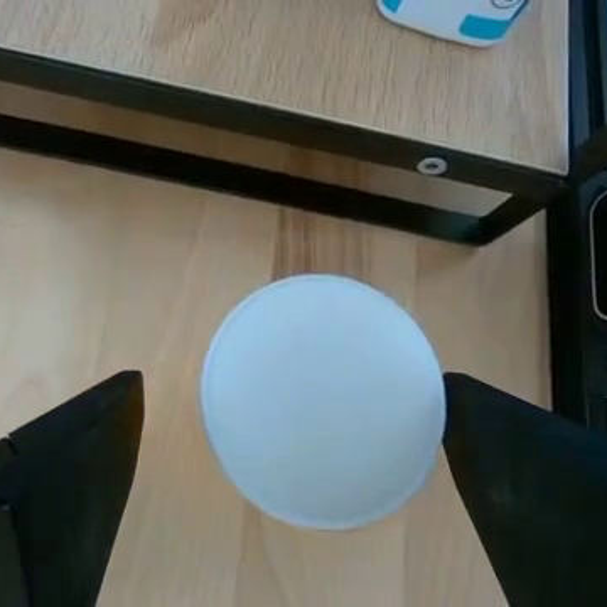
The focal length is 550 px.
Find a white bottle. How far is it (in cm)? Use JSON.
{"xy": [484, 24], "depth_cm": 13.9}
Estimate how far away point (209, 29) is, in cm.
14.0
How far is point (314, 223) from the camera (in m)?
0.18
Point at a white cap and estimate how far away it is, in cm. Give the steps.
Pixel: (324, 393)
Opposite edges: (322, 275), (322, 528)
Apparent span = 528 - 275 = 253 px
Actual span: about 4.5 cm
Distance from the camera = focal length * actual span / apparent span = 550 * 4.5 / 253 = 9.8 cm
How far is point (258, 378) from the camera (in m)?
0.10
